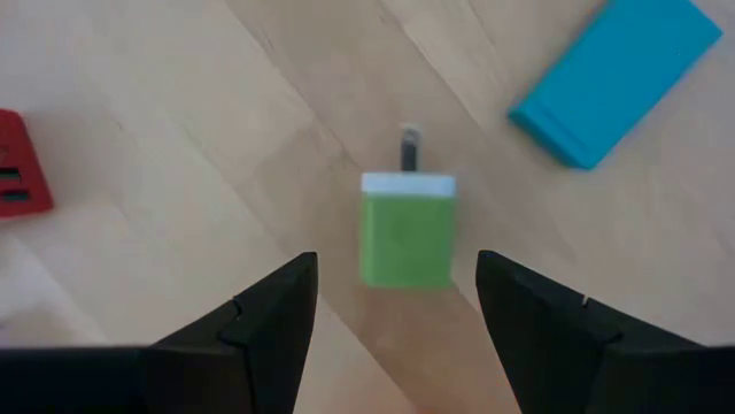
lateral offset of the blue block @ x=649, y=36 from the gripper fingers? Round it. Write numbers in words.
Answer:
Right by eight centimetres
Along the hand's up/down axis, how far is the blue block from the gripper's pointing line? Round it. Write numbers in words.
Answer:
Up by seven centimetres
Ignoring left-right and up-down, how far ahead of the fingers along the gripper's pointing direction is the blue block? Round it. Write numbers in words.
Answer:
Four centimetres
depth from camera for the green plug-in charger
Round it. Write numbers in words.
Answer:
Twelve centimetres
